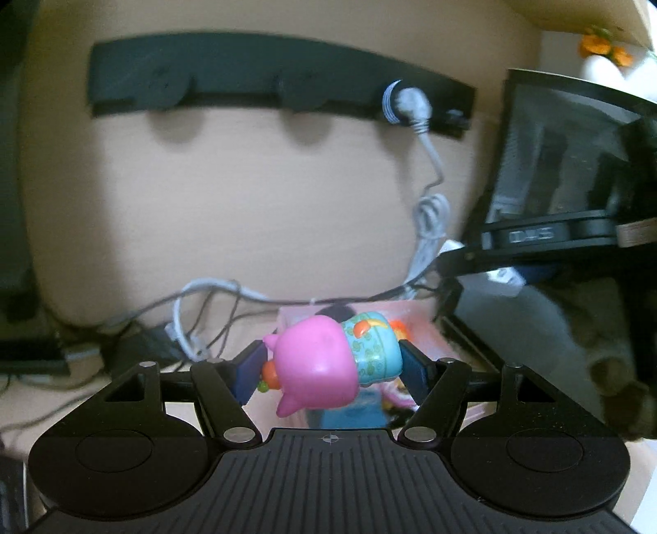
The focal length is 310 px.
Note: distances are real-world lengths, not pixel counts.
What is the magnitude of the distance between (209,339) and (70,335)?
0.213 metres

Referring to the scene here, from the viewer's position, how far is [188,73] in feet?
0.785

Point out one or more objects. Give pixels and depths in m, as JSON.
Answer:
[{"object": "black power strip", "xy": [263, 88], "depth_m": 0.283}, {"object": "white plug", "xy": [407, 105], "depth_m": 0.317}]

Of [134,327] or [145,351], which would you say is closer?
[145,351]

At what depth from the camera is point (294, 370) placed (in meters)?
0.119

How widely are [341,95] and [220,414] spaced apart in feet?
1.135

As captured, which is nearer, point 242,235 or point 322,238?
point 242,235

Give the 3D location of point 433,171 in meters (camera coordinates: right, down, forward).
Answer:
(0.160, -0.150, 0.432)

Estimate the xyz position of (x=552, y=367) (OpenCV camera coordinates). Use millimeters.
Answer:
(289, 126, 303)

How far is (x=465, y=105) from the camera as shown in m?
0.381

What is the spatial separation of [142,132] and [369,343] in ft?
1.031

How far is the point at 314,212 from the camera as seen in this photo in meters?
0.393

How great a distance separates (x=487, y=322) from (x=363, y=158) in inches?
11.70

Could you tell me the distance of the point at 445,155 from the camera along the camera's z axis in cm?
42.0

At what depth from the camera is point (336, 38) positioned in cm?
28.6

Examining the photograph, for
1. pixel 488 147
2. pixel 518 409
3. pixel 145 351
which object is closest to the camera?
pixel 518 409

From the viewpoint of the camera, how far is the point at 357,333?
0.131 meters

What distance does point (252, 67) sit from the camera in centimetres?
26.6
